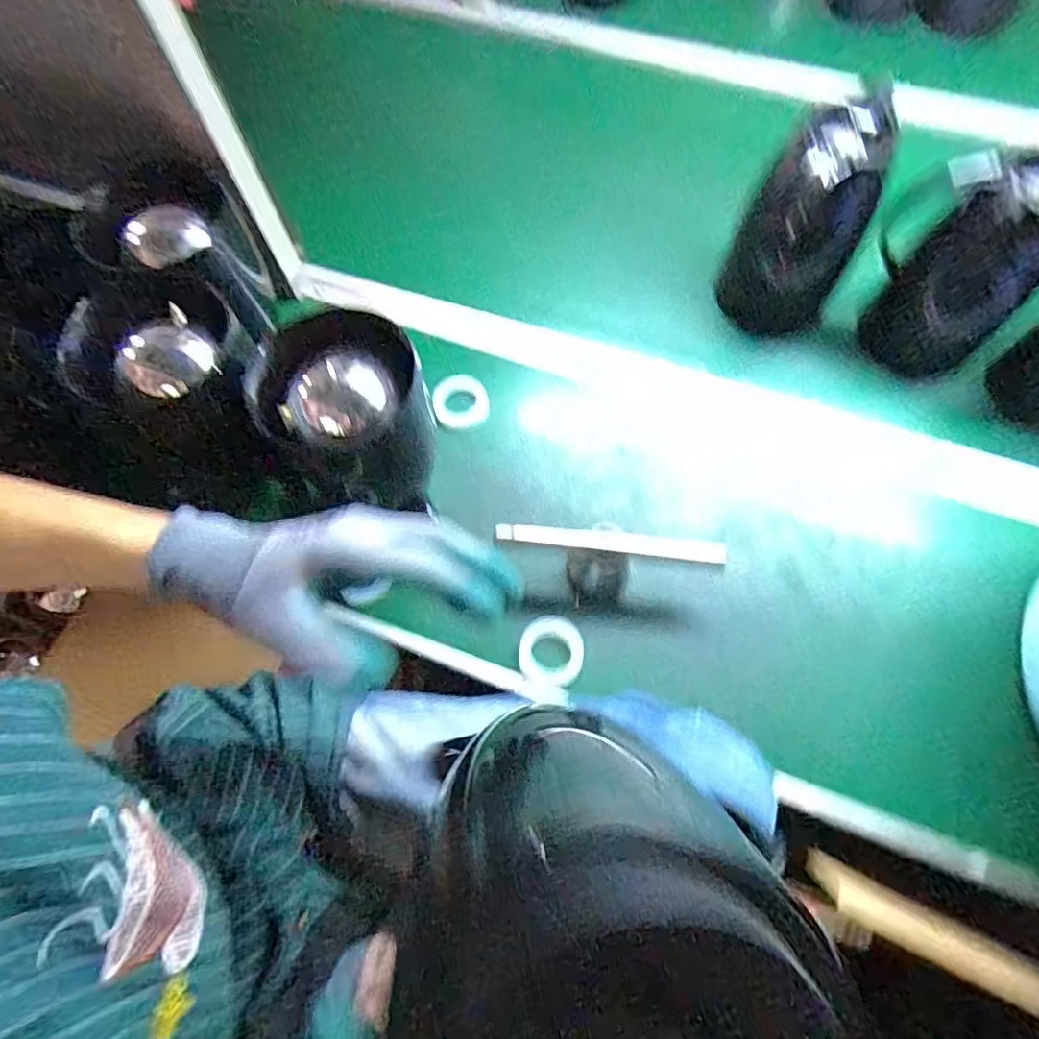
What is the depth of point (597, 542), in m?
0.513
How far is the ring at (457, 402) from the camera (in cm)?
63.5
